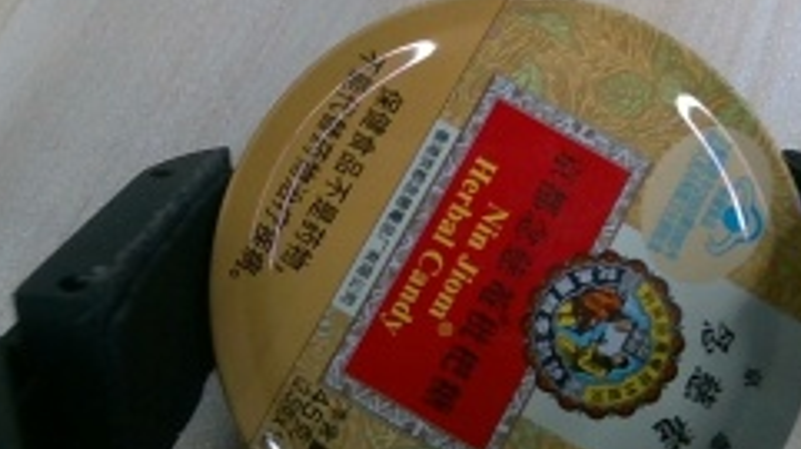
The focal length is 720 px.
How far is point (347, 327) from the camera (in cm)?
7.4
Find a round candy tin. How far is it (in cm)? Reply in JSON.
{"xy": [513, 271], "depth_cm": 7.5}
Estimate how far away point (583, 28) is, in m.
0.079
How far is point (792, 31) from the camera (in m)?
0.116
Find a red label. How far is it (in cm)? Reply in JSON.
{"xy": [533, 187], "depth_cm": 7.6}
